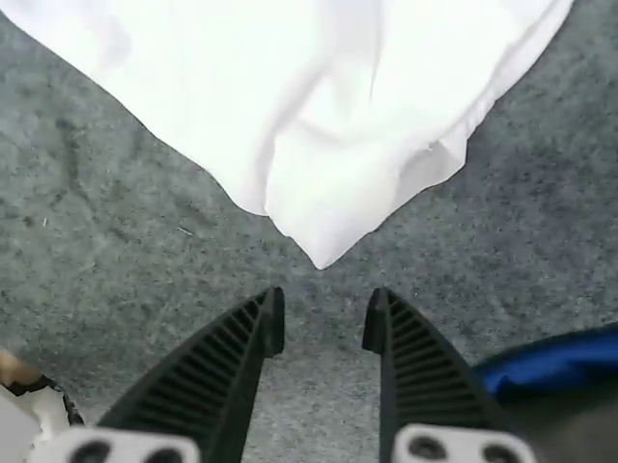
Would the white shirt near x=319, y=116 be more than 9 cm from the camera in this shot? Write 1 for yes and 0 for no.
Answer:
1
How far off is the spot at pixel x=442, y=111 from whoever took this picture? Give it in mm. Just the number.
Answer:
165
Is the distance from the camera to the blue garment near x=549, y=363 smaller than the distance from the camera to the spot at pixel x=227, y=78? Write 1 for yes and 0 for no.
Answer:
0
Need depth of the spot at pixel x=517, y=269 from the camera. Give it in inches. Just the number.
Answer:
7.7
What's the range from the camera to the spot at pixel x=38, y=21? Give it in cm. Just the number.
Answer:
16.0
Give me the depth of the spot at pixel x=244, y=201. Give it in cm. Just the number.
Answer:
18.7
